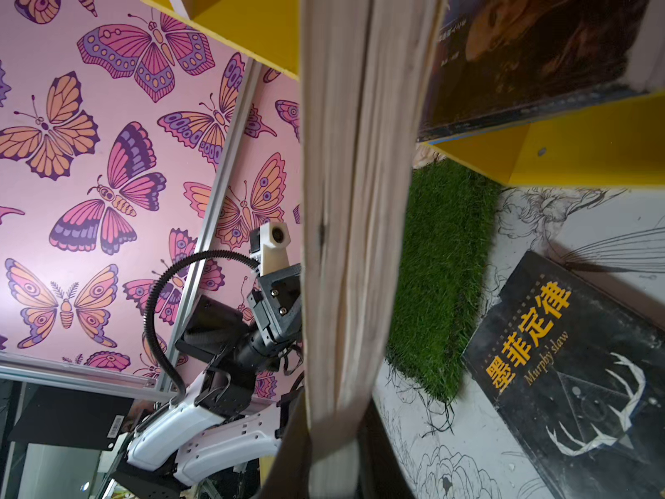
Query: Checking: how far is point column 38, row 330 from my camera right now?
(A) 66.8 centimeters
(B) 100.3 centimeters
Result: A
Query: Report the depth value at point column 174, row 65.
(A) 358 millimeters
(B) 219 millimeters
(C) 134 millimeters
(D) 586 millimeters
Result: D
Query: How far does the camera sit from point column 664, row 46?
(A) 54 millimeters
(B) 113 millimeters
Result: B
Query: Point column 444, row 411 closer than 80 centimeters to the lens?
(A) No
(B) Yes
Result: B
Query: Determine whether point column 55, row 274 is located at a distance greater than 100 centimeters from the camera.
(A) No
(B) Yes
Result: A
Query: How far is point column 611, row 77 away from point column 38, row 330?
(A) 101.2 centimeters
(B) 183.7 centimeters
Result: A
